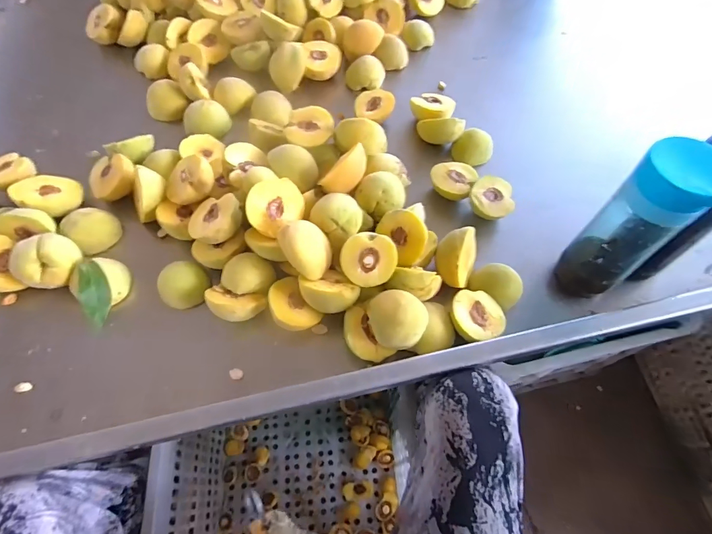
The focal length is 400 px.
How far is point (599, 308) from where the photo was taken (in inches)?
19.57

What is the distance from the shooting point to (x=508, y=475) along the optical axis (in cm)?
35.6

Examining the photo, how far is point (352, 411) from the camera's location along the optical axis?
30.30 inches

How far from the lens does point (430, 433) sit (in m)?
0.376

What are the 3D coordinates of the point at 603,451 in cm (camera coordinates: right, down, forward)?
(48.0, 35.8, 76.1)

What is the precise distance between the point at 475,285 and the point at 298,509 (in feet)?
1.712

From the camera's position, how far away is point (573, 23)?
1189mm

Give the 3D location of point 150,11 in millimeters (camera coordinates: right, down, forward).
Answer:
(-376, -468, 739)

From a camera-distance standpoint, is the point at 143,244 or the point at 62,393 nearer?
the point at 62,393

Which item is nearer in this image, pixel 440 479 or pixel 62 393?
pixel 440 479

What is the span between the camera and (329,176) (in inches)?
19.24

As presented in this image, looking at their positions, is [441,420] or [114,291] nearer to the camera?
[441,420]

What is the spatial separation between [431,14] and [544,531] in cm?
99.4

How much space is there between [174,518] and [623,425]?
803mm

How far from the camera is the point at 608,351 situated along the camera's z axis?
635 mm

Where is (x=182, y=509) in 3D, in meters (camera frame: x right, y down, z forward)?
(-0.243, 0.341, 0.557)

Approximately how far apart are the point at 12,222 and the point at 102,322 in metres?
0.174

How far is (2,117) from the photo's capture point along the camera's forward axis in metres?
0.712

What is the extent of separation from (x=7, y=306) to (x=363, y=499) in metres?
0.609

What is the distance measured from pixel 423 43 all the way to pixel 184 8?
440mm

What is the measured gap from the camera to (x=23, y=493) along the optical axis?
34.6cm

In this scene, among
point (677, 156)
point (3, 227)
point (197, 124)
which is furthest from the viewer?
point (197, 124)

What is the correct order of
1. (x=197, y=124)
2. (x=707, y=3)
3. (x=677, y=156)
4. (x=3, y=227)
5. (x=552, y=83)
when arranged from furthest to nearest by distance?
(x=552, y=83)
(x=707, y=3)
(x=197, y=124)
(x=3, y=227)
(x=677, y=156)
